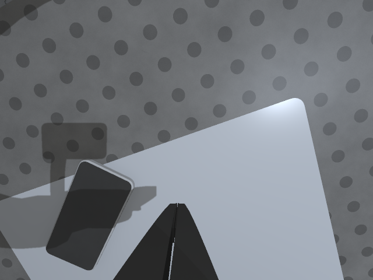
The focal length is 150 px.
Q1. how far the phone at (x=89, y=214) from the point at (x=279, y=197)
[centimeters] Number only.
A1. 26.0

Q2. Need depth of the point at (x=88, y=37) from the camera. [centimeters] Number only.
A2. 17.4

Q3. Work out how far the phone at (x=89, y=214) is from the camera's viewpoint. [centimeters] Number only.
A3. 20.2

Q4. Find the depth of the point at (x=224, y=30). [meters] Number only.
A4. 0.169

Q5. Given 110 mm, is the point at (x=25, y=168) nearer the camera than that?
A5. No

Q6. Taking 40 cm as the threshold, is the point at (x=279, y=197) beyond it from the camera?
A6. No

